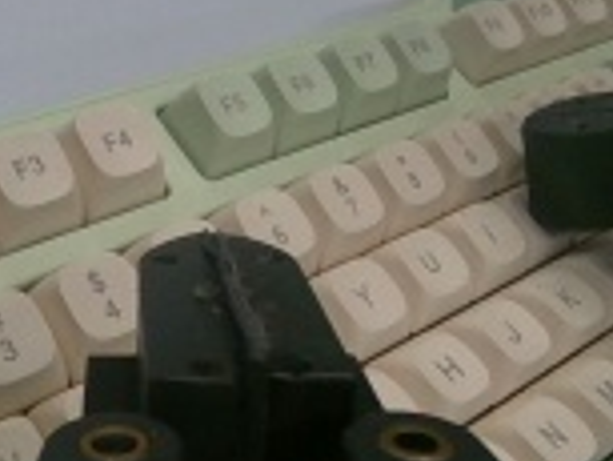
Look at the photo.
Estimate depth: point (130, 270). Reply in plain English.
That's 14.2 cm.
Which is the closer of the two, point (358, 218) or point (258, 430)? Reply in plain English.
Point (258, 430) is nearer.
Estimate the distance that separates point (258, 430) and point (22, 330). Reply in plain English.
6.4 cm or so.
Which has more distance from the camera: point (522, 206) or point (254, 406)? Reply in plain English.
I'd go with point (522, 206).
